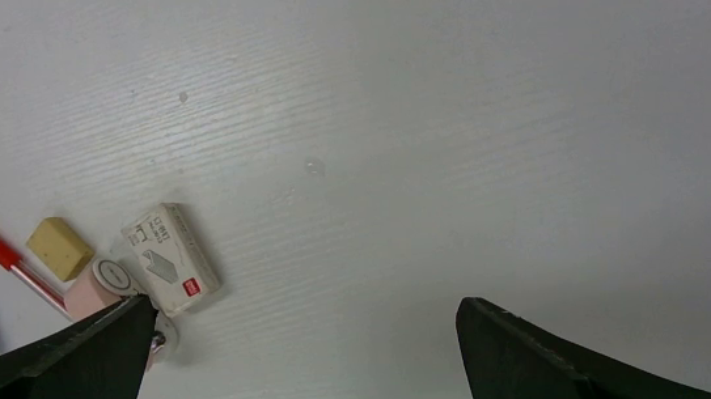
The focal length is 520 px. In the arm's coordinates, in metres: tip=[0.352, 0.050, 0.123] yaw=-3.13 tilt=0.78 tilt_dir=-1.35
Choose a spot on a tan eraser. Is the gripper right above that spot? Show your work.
Tan eraser: pixel (58, 245)
Where the gripper would land: (353, 253)
Offset right in the image ≈ -0.165 m
Offset up in the image ≈ 0.002 m
Image right, in the arm's axes = (cos(yaw), sin(yaw)) = (cos(-3.13), sin(-3.13)) = (-1.000, -0.012)
Image up, in the arm's axes = (-sin(yaw), cos(yaw)) = (0.012, -1.000)
Move = offset right × image right + offset up × image up = -0.165 × (-1.000, -0.012) + 0.002 × (0.012, -1.000) = (0.165, 0.000) m
Goal = tip + move = (0.352, 0.050) + (0.165, 0.000) = (0.517, 0.050) m
Length of the move = √(0.165² + 0.000²) = 0.165 m
Lined up (within 0.02 m)? 0.165 ≥ 0.02, so no
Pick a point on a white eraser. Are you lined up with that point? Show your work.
White eraser: pixel (180, 274)
Where the gripper would land: (353, 253)
Offset right in the image ≈ -0.089 m
Offset up in the image ≈ -0.011 m
Image right, in the arm's axes = (cos(yaw), sin(yaw)) = (cos(-3.13), sin(-3.13)) = (-1.000, -0.012)
Image up, in the arm's axes = (-sin(yaw), cos(yaw)) = (0.012, -1.000)
Move = offset right × image right + offset up × image up = -0.089 × (-1.000, -0.012) + (-0.011) × (0.012, -1.000) = (0.089, 0.012) m
Goal = tip + move = (0.352, 0.050) + (0.089, 0.012) = (0.441, 0.062) m
Length of the move = √(0.089² + 0.012²) = 0.090 m
Lined up (within 0.02 m)? 0.090 ≥ 0.02, so no
